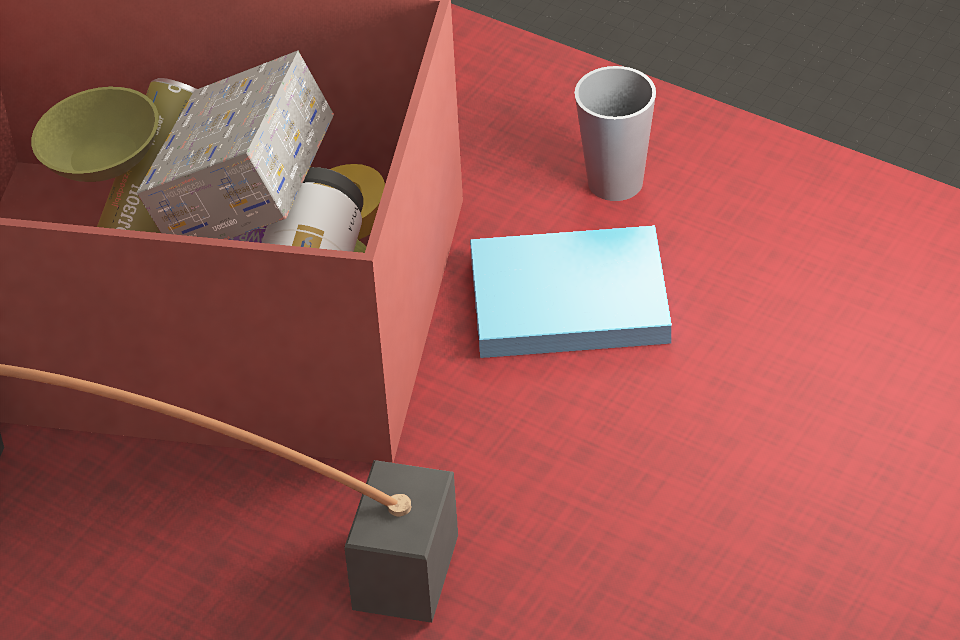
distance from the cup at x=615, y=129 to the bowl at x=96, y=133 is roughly 0.4 m
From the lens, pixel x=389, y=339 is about 1.9 m away.
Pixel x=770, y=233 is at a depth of 2.1 m.
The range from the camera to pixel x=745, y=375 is 2.0 m.
